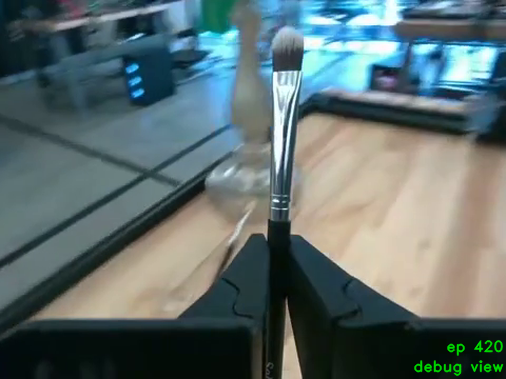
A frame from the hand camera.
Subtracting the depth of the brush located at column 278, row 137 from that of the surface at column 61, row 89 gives 372.5 centimetres.
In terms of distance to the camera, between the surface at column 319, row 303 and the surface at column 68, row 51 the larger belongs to the surface at column 68, row 51.
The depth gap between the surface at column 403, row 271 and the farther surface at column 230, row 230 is 7.4 centimetres.
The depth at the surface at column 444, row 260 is 36.9 centimetres.
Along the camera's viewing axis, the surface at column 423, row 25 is 164.0 centimetres out.
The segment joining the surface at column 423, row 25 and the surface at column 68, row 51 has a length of 304.8 centimetres.
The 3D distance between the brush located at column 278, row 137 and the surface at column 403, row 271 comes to 32.0 centimetres.
